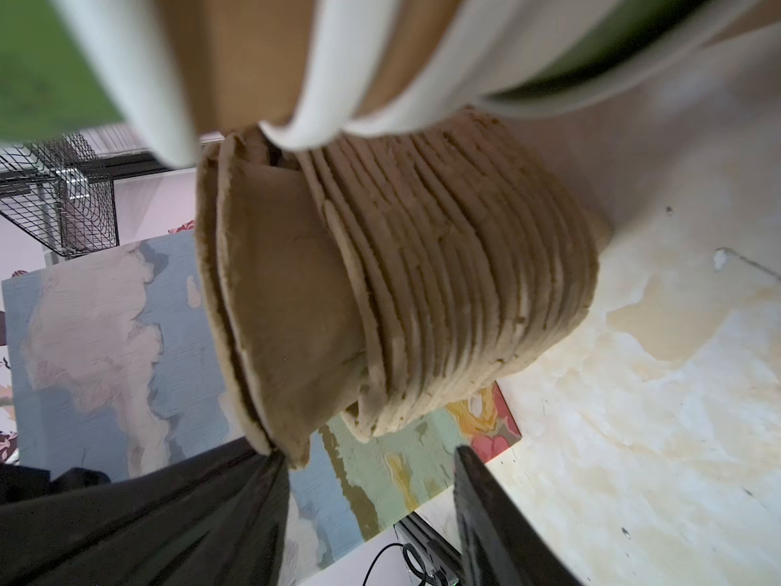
does the gripper's pointing line pass within 0.8 inches of the carriers @ (446, 304)
1. Yes
2. No
2.
